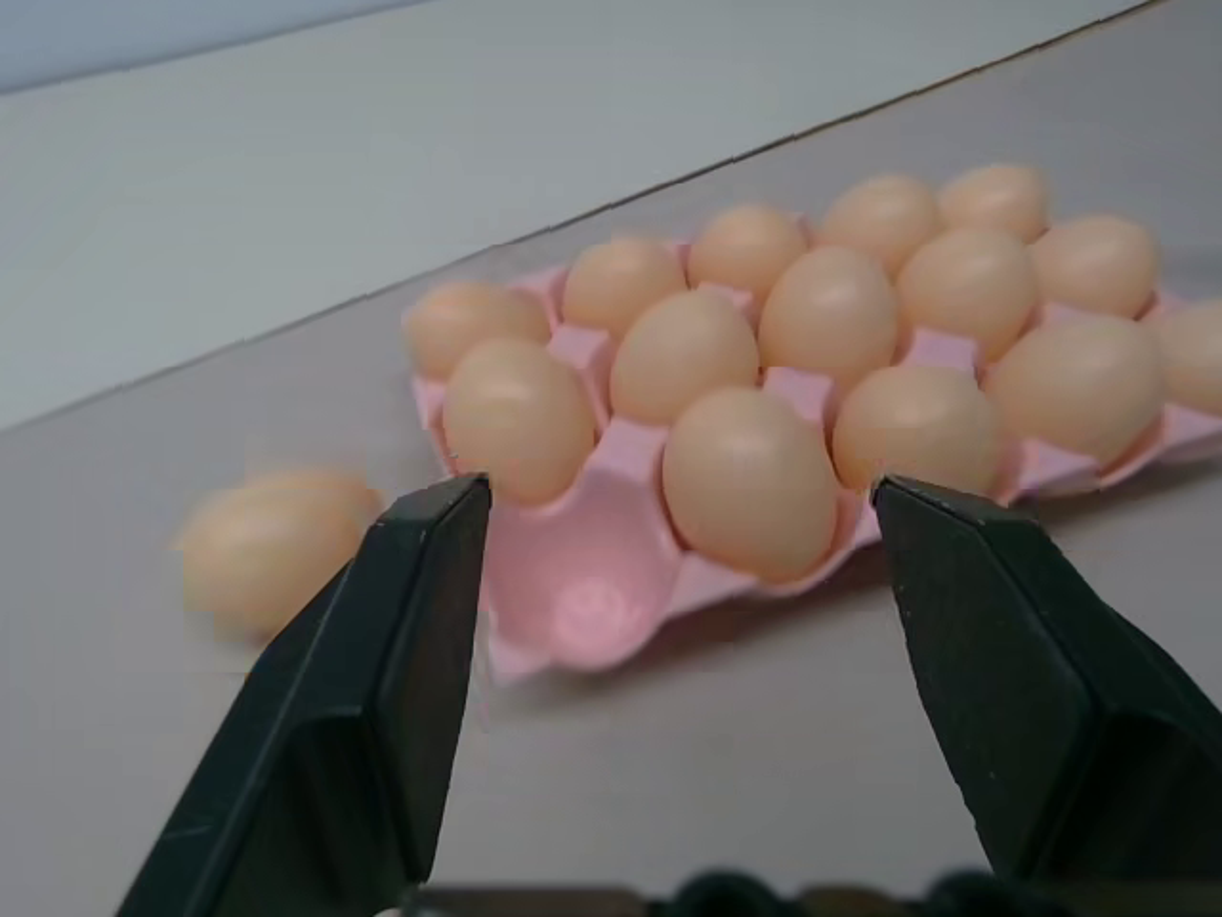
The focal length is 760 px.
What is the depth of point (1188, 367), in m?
0.194
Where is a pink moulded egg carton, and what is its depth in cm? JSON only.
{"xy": [571, 606], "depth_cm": 17.5}
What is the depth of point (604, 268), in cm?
21.4
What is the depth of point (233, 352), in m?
0.260
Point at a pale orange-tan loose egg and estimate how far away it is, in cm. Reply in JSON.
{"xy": [275, 543], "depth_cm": 16.7}
